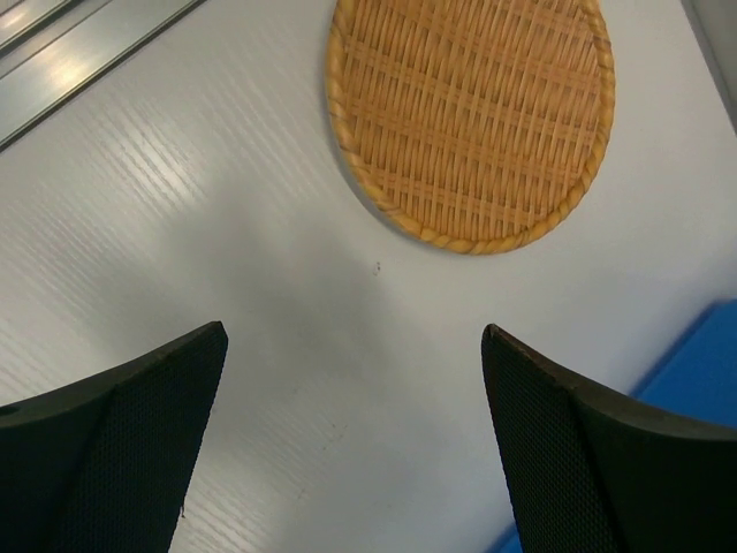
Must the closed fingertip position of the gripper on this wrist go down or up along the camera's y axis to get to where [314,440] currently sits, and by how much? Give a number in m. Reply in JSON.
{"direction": "down", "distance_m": 0.073}

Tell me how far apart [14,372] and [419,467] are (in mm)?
219

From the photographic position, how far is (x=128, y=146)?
0.672ft

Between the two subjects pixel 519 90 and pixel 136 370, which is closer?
pixel 136 370

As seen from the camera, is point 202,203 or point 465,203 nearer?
point 202,203

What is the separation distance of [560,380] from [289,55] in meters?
0.200

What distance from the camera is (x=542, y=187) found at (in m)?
0.263

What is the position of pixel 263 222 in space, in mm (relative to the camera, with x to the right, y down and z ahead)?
(-53, -29, 229)

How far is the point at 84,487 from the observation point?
77 millimetres

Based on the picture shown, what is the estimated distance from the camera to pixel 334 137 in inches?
9.25

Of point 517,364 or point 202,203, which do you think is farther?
point 202,203

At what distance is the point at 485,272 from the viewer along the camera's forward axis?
0.276 meters

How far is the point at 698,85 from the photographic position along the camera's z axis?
31.6 cm

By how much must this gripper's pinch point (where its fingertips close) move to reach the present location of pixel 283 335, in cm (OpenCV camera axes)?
(-3.9, 1.3, 9.1)

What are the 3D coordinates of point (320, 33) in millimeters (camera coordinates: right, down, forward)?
(-24, -124, 226)

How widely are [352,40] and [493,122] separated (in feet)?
0.296

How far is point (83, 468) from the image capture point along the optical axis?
0.251ft

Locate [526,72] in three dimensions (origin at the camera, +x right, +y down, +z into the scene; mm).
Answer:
(89, -118, 254)

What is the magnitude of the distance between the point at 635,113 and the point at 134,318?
1.080 ft

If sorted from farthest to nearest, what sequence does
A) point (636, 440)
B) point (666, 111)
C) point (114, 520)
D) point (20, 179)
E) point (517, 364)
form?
1. point (666, 111)
2. point (20, 179)
3. point (517, 364)
4. point (114, 520)
5. point (636, 440)

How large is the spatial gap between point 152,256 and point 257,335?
0.210 feet

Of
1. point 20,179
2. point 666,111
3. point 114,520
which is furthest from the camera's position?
point 666,111

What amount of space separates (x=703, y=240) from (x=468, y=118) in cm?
22.6

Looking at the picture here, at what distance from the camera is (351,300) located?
0.250 m

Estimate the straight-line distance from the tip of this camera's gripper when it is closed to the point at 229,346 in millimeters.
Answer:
106

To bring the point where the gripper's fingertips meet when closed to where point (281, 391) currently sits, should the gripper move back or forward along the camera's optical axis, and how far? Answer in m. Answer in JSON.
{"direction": "forward", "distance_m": 0.094}

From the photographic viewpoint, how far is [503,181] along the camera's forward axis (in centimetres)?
25.7
